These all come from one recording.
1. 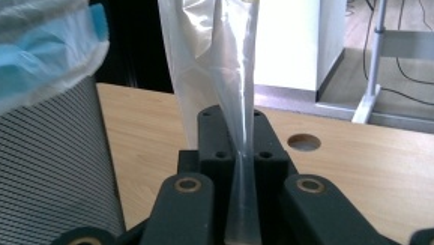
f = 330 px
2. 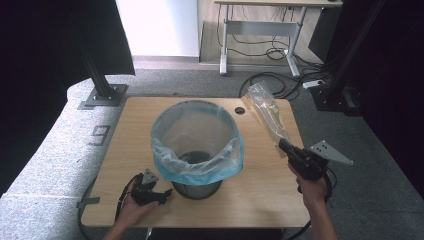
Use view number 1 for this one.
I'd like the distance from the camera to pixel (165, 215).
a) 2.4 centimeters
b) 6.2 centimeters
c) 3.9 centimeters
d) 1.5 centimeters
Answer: b)
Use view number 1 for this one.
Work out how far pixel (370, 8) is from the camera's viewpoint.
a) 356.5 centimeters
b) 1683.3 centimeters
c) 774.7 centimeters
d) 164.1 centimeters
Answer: a)
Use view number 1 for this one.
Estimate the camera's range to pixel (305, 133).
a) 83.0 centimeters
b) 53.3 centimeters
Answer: b)
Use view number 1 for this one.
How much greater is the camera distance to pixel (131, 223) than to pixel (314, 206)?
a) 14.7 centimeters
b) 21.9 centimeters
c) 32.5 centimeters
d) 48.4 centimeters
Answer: c)
